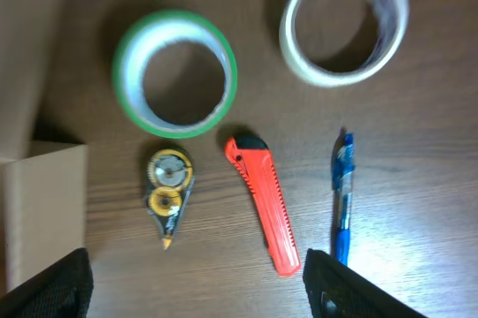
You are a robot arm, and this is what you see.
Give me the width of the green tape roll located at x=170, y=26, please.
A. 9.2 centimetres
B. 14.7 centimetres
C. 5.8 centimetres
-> A
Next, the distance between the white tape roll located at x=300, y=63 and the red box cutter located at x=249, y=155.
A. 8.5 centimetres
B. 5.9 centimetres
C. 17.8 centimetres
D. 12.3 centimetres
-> A
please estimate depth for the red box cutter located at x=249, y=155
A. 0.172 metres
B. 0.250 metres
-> B
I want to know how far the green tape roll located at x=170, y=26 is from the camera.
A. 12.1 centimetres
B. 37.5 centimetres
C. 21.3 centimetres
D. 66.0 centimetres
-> C
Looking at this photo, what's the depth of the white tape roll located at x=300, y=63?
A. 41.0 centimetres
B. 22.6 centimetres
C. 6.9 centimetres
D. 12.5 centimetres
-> B
